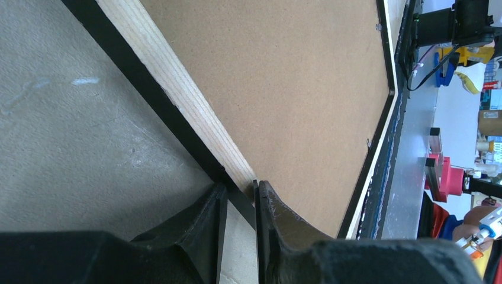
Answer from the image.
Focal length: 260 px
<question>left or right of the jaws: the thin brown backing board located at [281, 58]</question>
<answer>right</answer>
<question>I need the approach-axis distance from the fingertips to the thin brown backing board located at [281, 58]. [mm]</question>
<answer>84 mm</answer>
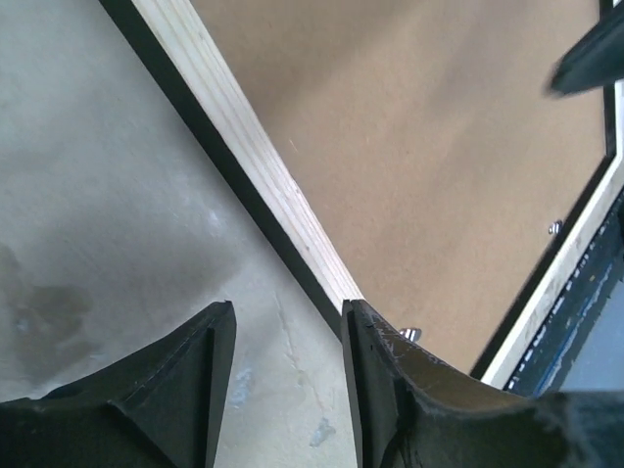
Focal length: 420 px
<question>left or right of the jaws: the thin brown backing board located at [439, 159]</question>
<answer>right</answer>
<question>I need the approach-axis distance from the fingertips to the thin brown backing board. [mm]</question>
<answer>106 mm</answer>
